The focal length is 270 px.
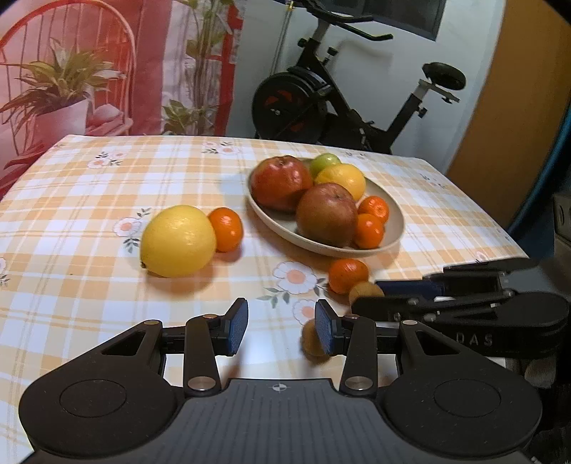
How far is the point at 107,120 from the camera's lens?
1.663 feet

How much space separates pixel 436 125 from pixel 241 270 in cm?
143.0

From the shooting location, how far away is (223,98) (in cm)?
90.3

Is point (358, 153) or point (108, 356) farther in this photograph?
point (358, 153)

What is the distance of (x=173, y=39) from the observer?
0.545 m

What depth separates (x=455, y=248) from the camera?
32.7cm

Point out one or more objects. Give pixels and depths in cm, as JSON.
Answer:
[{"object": "table", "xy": [89, 200], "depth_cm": 25.9}]

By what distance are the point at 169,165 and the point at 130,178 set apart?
63 millimetres

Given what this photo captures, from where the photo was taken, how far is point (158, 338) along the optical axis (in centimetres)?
8.3

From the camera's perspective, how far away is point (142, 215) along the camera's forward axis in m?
0.259

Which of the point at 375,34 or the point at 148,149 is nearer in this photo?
the point at 148,149

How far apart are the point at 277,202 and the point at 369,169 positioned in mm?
272

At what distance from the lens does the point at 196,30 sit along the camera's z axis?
596mm

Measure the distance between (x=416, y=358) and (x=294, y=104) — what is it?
1.418m

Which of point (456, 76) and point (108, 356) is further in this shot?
point (456, 76)

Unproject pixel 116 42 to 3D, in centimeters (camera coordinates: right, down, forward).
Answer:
(-37.6, -45.9, 39.6)

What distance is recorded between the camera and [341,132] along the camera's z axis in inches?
48.61

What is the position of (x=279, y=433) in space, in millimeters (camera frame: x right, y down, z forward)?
(0, 39, 44)
